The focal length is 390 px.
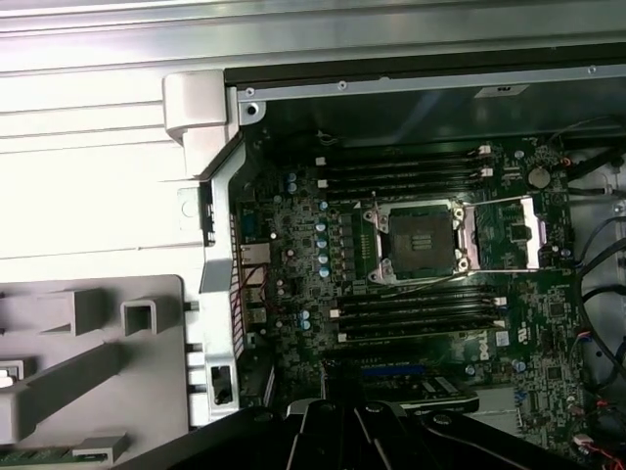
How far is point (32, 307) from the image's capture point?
1.191 feet

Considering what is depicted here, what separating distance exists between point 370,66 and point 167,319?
27.4 centimetres

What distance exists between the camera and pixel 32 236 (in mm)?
371

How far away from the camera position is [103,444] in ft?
1.132

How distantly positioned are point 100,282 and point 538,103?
401 millimetres

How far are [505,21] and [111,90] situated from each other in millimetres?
389

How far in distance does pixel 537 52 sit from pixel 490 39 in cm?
19.6

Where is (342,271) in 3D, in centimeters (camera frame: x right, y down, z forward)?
(2.9, 2.6, 35.2)

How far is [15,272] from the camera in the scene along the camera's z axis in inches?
14.58

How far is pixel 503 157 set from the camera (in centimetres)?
35.8

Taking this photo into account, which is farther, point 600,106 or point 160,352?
point 160,352

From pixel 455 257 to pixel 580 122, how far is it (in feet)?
0.504

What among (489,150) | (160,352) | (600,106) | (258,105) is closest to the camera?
(258,105)

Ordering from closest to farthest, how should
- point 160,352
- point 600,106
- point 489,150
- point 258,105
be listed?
point 258,105, point 600,106, point 489,150, point 160,352

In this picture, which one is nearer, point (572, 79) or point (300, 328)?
point (572, 79)

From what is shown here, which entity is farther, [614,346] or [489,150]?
[614,346]

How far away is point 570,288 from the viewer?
355 mm

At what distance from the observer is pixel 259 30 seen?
1.229ft

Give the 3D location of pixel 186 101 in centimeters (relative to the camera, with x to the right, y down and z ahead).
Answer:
(-6.6, -7.5, 20.6)

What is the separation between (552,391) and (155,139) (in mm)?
442

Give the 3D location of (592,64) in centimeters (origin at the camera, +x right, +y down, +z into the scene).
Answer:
(15.4, -9.8, 21.0)

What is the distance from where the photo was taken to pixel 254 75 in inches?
8.11

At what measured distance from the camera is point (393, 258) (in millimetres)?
352
